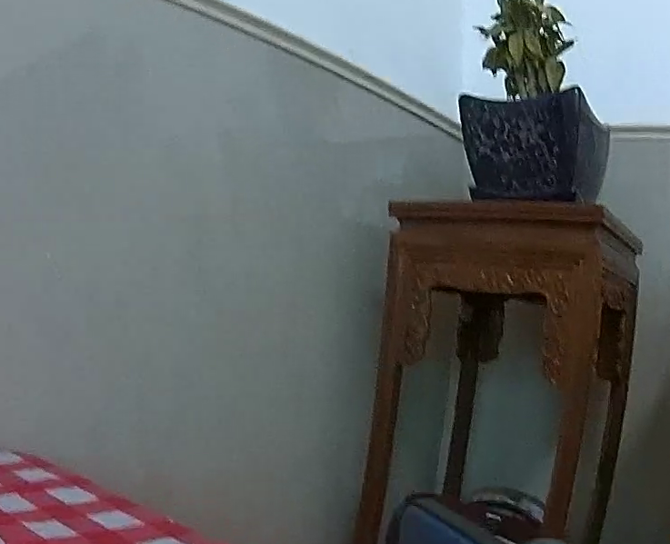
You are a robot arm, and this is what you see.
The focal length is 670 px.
farthest of pixel x=430, y=417 and pixel x=297, y=153	pixel x=430, y=417
depth to pixel x=215, y=123 (cm)	83.5
range to the potted plant at x=535, y=128 (cm)	91.2
more remote of pixel x=355, y=104 and the wooden stand at x=512, y=291	pixel x=355, y=104
the wooden stand at x=512, y=291 distance from pixel x=442, y=58 (cm)	66.5
distance from camera to pixel x=343, y=271 (cm)	104.4
sensor-to-pixel x=628, y=85 distance (cm)	121.7
pixel x=442, y=58 depth from viewpoint (cm)	133.9
